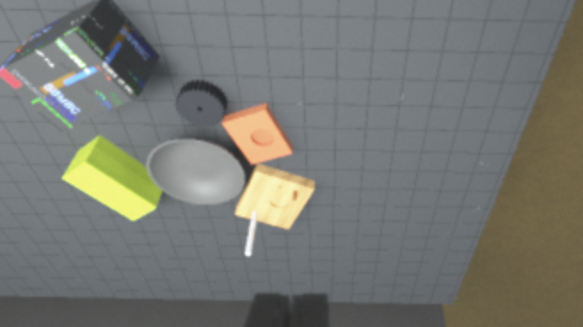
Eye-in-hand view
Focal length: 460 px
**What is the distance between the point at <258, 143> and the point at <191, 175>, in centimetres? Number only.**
11

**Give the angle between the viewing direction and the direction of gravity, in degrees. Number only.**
46

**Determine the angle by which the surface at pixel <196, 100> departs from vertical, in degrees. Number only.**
89

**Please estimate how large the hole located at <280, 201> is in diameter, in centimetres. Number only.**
3

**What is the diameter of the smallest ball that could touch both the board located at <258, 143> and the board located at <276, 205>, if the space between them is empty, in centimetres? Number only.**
1

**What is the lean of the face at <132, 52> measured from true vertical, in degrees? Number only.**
0

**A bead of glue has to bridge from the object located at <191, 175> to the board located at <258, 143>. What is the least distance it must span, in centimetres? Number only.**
1

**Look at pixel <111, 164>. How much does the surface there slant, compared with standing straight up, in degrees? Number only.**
0

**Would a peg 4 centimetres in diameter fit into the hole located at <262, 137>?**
no

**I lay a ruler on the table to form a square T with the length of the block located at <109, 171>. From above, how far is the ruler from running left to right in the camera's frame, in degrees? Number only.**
44

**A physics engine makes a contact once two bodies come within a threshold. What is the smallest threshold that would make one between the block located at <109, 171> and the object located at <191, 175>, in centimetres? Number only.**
1

